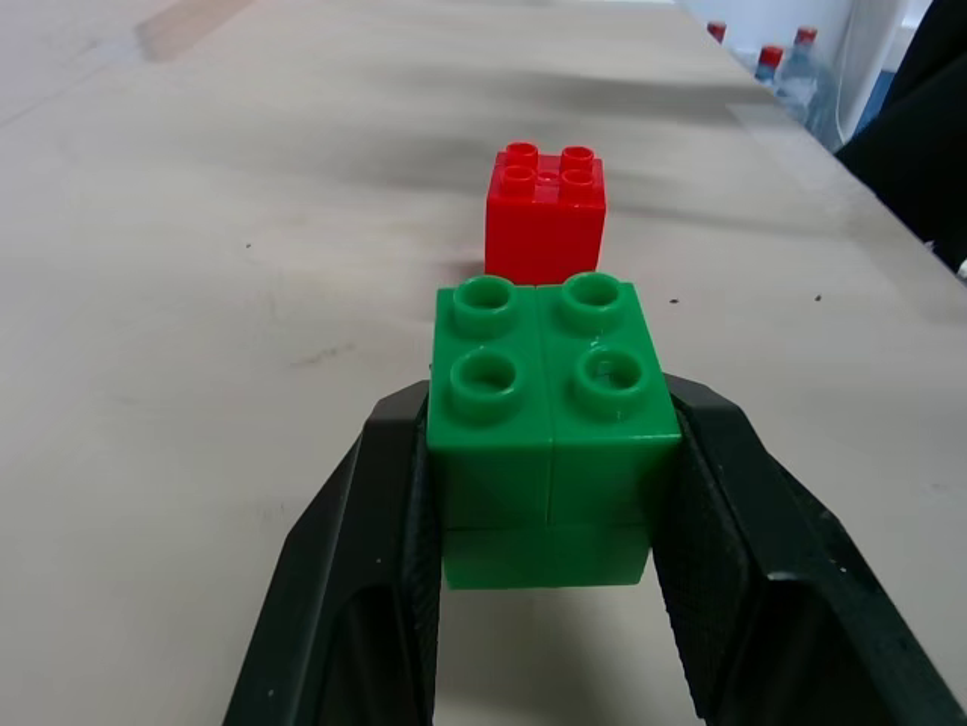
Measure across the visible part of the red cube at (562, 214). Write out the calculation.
True size ≈ 3.1 cm
Opposite edges: (486, 211), (604, 217)
Size in pixels = √((604 − 486)² + (217 − 211)²) = 118 px
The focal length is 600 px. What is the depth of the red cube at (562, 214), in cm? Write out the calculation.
Depth = focal length × true size ÷ size in pixels = 600 × 3.1 ÷ 118 = 15.8 cm
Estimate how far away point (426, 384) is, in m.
0.088
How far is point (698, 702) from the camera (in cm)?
6.8
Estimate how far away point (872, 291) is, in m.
0.197
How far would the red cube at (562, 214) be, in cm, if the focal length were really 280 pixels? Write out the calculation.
Depth = focal length × true size ÷ size in pixels = 280 × 3.1 ÷ 118 = 7.4 cm
